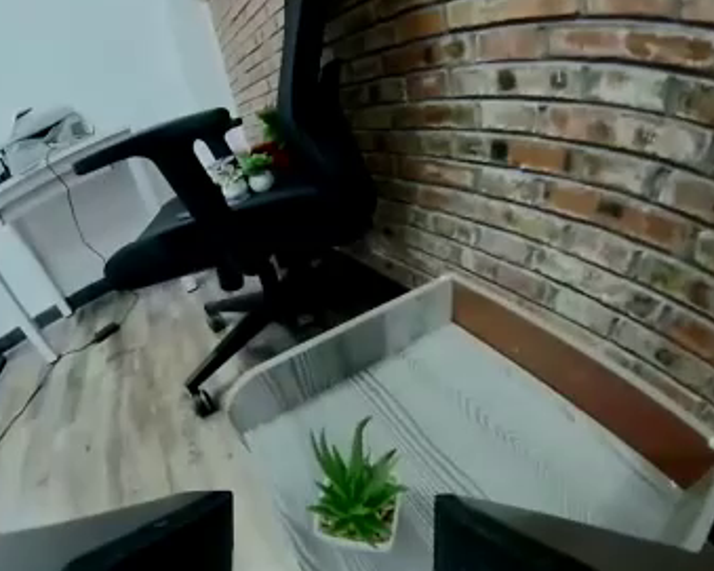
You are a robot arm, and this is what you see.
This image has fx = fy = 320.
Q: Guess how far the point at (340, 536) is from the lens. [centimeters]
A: 16.0
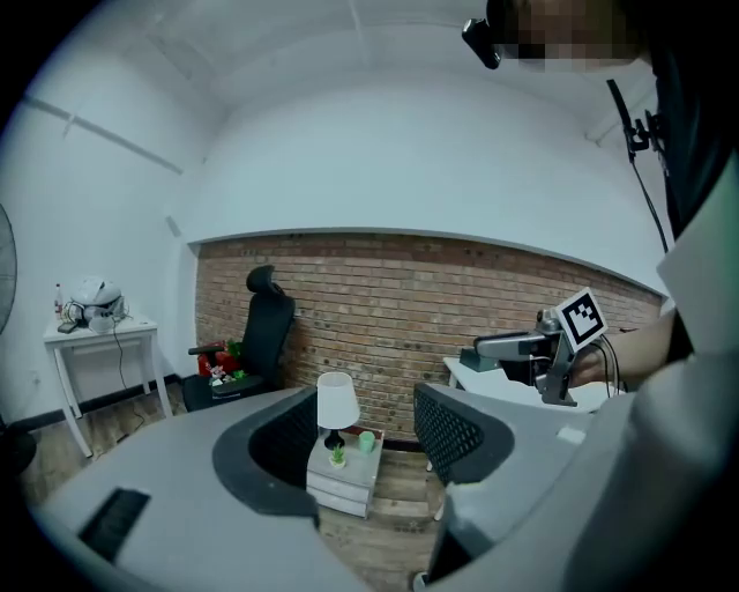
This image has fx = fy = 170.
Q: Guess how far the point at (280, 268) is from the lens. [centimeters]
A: 117.1
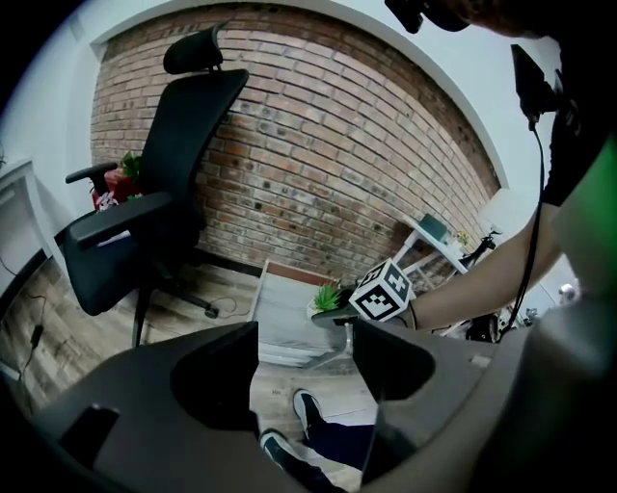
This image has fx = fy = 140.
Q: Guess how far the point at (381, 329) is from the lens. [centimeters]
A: 6.7
